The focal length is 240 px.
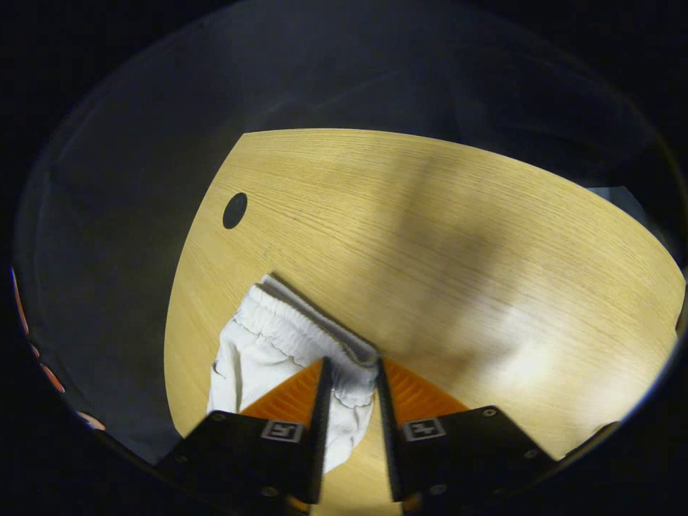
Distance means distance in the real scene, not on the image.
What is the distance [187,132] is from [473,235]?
0.45 meters

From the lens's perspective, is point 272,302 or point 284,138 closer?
point 272,302

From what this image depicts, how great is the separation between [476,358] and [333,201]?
0.20 m

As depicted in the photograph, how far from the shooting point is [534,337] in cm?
10.6

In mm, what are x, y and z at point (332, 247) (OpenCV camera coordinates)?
(-10, -10, 203)

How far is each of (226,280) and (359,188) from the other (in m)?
0.21

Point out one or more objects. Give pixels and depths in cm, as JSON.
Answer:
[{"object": "trousers", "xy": [246, 358], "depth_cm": 19.2}]

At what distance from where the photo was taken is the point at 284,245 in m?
0.23

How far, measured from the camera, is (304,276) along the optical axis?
8.29 inches

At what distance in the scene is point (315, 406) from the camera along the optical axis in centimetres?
8.2

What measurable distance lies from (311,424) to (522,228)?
0.18m

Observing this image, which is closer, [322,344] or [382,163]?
[322,344]

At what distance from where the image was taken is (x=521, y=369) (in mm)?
104

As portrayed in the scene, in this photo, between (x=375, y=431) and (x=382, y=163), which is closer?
(x=375, y=431)

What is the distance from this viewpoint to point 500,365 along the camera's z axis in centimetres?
11.3

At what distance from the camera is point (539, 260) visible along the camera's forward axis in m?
0.12

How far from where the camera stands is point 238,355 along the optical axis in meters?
0.20

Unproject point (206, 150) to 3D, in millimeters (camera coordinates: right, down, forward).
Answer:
(-259, -232, 330)
